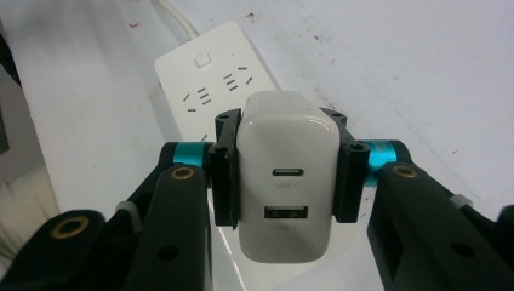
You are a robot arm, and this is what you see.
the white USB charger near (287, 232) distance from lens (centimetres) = 9.3
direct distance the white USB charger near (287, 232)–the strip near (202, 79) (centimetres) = 17.1
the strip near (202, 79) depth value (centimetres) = 22.7
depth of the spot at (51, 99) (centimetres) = 28.9
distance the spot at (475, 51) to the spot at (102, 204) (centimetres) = 35.7
